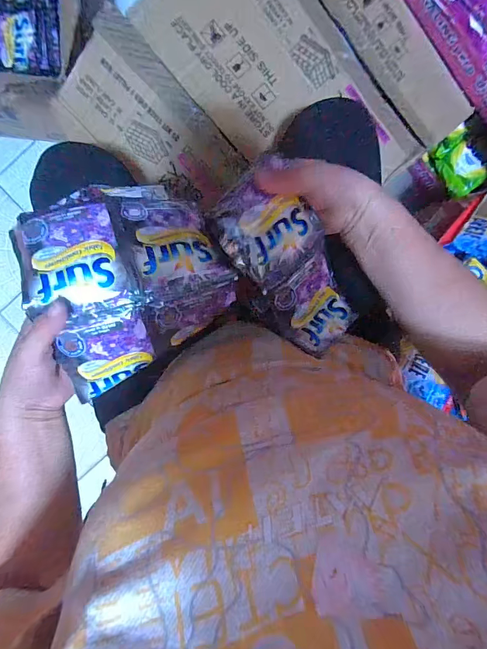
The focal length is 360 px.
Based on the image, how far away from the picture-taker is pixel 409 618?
15.1 cm

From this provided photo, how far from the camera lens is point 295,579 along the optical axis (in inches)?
6.74

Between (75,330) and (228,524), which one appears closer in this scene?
(228,524)

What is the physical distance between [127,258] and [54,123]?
0.387 meters

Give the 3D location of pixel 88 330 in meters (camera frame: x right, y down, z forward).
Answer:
(-0.136, 0.005, 0.315)

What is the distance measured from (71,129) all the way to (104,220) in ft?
1.031

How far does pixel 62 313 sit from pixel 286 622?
0.254m

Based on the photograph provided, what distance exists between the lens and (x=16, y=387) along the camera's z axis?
0.308 m

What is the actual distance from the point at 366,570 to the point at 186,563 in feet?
0.277

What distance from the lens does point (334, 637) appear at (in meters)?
0.151

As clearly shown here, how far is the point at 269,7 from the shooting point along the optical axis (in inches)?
21.49

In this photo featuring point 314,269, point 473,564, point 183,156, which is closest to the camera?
point 473,564

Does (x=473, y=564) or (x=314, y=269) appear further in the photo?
(x=314, y=269)

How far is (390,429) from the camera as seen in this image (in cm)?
19.7

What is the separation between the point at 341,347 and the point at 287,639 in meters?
0.270

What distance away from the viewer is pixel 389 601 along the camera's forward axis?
0.157 meters

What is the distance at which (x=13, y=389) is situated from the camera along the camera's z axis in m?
0.307

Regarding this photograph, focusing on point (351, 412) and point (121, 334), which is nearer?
point (351, 412)

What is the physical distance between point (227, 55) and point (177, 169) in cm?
16.9

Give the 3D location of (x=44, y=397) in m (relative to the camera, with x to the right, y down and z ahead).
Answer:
(-0.183, 0.068, 0.328)

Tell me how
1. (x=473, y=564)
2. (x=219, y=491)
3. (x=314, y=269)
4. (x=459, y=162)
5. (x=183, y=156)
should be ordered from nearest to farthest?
(x=473, y=564), (x=219, y=491), (x=314, y=269), (x=183, y=156), (x=459, y=162)

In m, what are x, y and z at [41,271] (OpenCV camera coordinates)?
(-0.170, -0.045, 0.301)

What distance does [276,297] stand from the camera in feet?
1.168
